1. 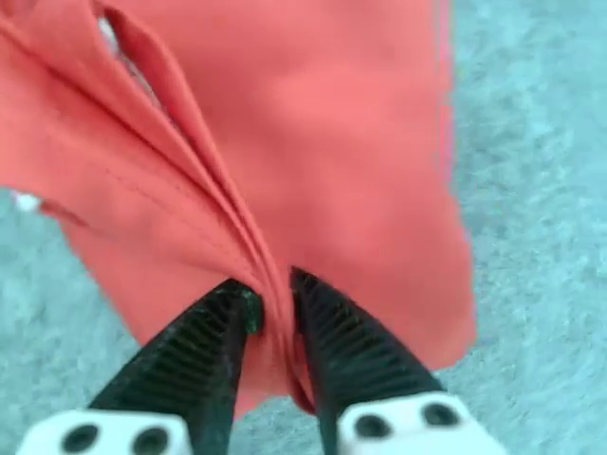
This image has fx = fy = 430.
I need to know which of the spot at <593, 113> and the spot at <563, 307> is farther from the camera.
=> the spot at <563, 307>
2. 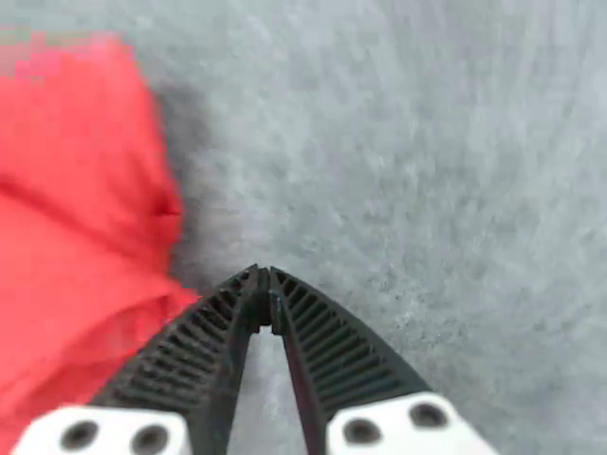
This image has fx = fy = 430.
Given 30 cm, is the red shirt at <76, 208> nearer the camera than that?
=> yes
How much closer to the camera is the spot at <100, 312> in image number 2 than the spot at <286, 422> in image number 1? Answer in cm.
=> 7.7 cm
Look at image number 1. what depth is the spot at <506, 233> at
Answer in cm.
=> about 18.1 cm
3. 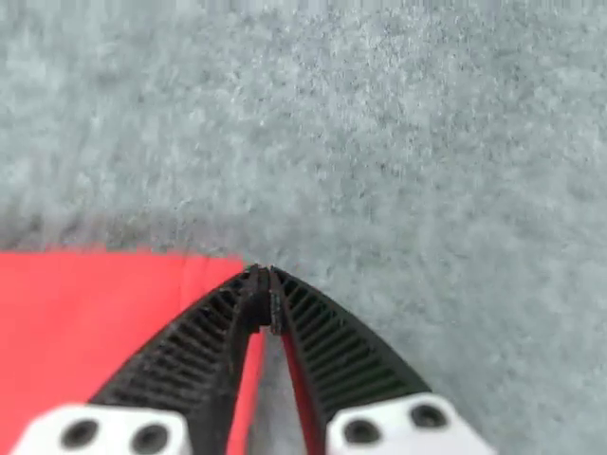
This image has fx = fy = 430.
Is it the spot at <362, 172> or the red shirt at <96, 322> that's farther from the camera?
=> the spot at <362, 172>
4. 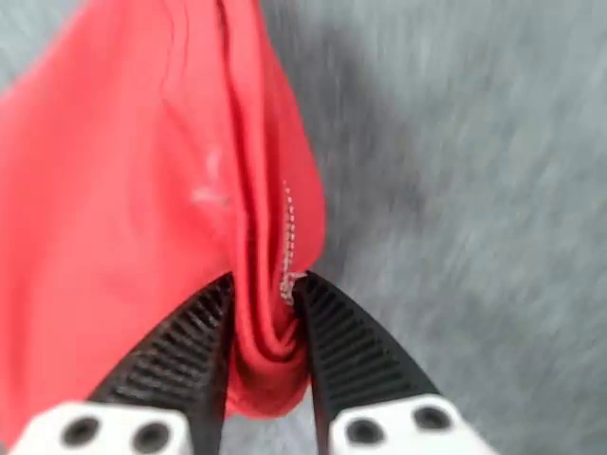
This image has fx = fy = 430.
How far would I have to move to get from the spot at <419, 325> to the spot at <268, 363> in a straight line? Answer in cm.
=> about 7.6 cm
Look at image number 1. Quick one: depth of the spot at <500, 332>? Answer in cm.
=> about 20.8 cm
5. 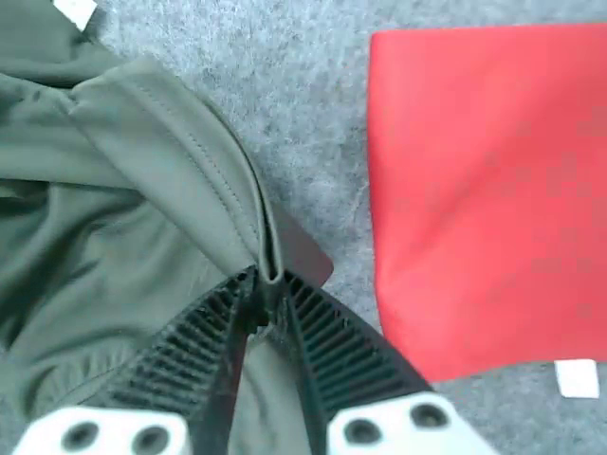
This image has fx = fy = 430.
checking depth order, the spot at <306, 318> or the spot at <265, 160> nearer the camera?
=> the spot at <306, 318>
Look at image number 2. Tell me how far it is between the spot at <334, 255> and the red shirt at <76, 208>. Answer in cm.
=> about 8.9 cm
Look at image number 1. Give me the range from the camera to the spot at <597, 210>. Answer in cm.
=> about 18.5 cm
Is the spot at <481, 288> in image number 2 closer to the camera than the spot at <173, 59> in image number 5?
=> yes
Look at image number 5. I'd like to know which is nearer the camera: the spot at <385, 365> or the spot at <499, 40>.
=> the spot at <385, 365>
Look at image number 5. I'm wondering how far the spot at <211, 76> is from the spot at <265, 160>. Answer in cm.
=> about 4.7 cm
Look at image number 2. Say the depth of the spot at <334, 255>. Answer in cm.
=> about 16.4 cm
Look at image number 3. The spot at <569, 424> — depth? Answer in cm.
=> about 19.0 cm
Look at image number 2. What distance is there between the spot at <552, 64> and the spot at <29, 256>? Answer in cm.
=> about 20.5 cm
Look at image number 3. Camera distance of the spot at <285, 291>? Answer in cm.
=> about 12.3 cm
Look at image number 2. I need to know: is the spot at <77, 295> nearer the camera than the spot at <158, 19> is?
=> yes
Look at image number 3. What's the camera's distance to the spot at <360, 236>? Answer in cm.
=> about 17.0 cm
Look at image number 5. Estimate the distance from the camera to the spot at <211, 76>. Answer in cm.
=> about 20.4 cm
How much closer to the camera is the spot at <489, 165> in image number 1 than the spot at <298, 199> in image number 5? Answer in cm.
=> 4.4 cm
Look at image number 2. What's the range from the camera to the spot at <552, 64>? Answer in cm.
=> about 17.9 cm
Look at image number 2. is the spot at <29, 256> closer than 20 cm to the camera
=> yes
